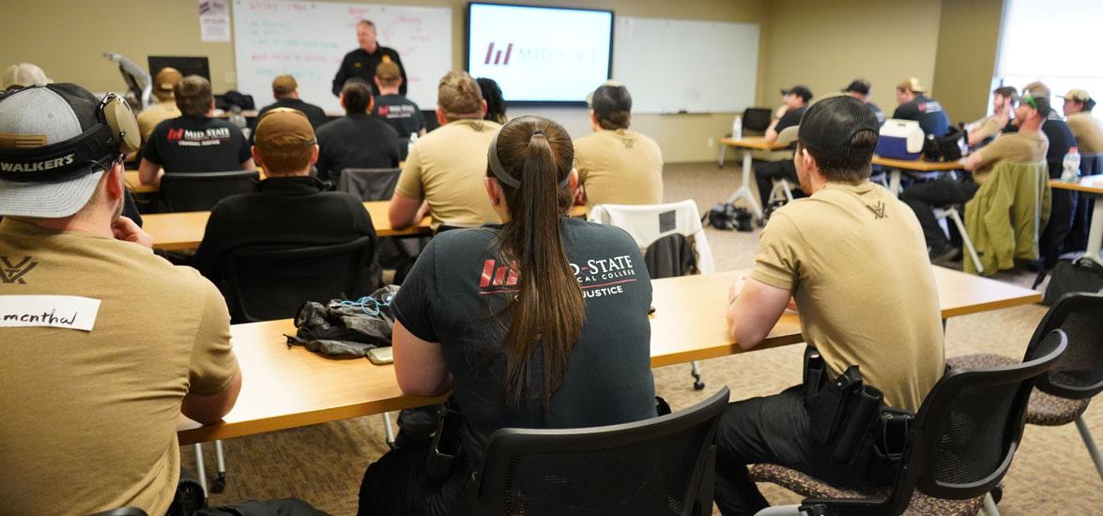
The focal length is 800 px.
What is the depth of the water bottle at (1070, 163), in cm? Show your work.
Edges: (1074, 146), (1069, 181)
Actual size ≈ 22.6 cm
Size in the image = √((1074 - 1069)² + (181 - 146)²) = 35 px
Distance from the camera = focal length × actual size / size in the image = 800 × 22.6 / 35 = 516.6 cm
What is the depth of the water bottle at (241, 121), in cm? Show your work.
Edges: (230, 110), (251, 133)
Actual size ≈ 21.1 cm
Size in the image = √((251 - 230)² + (133 - 110)²) = 31 px
Distance from the camera = focal length × actual size / size in the image = 800 × 21.1 / 31 = 544.5 cm
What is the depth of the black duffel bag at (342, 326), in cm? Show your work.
Edges: (287, 341), (393, 318)
Actual size ≈ 24.8 cm
Size in the image = √((393 - 287)² + (341 - 318)²) = 108 px
Distance from the camera = focal length × actual size / size in the image = 800 × 24.8 / 108 = 183.7 cm
